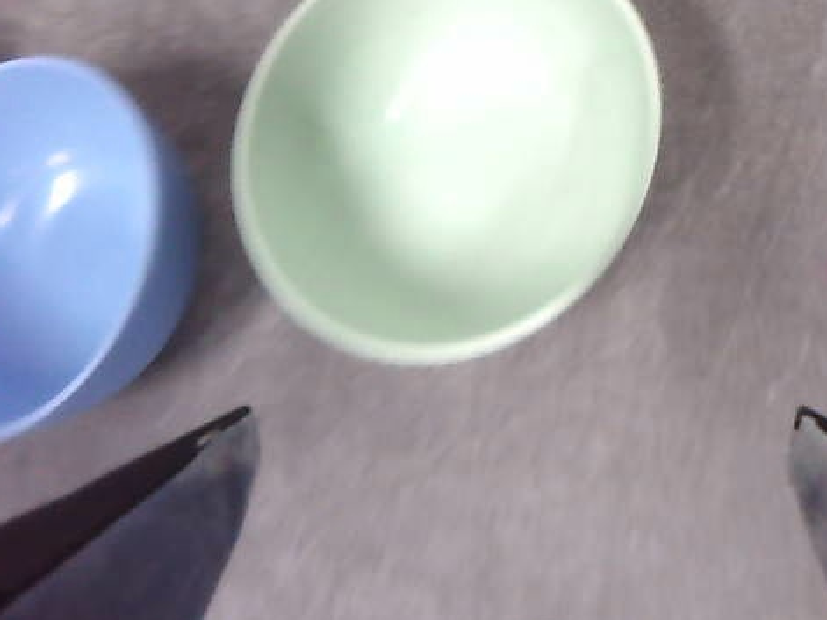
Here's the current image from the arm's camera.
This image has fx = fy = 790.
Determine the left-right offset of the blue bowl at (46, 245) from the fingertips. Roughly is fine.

20 cm to the left

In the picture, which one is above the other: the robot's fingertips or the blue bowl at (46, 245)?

the blue bowl at (46, 245)

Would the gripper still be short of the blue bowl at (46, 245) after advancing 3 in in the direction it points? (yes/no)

yes

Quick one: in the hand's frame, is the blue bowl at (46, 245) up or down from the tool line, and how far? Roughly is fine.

4 cm down

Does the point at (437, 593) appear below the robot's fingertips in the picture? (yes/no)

yes

